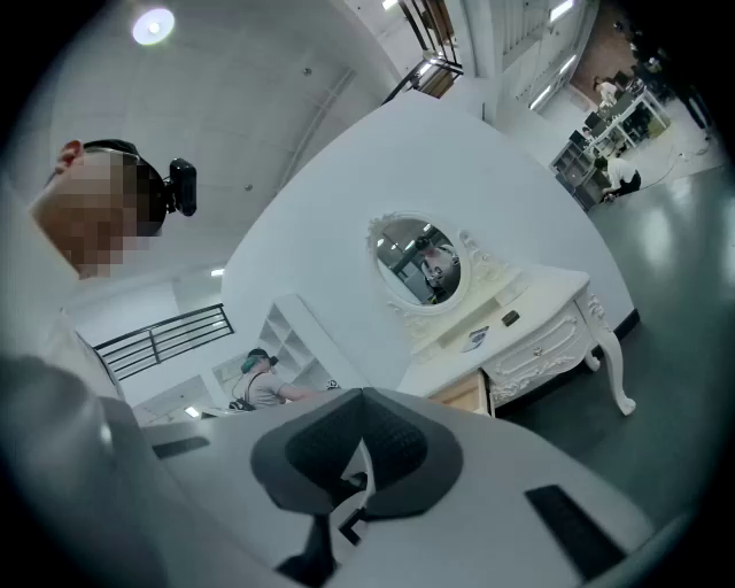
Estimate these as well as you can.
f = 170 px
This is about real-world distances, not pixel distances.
The distance of the spot at column 244, row 221 from the spot at column 217, row 306 is about 2.59 m.
The distance separating the spot at column 346, row 193 and the spot at column 485, row 389 is roughly 1.37 m.
From the viewpoint of this photo, the spot at column 244, row 221 is 4.03 m away.
Of the spot at column 346, row 193 and the spot at column 247, row 345, the more distant from the viewpoint is the spot at column 247, row 345.
The spot at column 252, row 162 sits 3.09 m from the camera.
The depth of the spot at column 485, row 389 is 0.51 m.
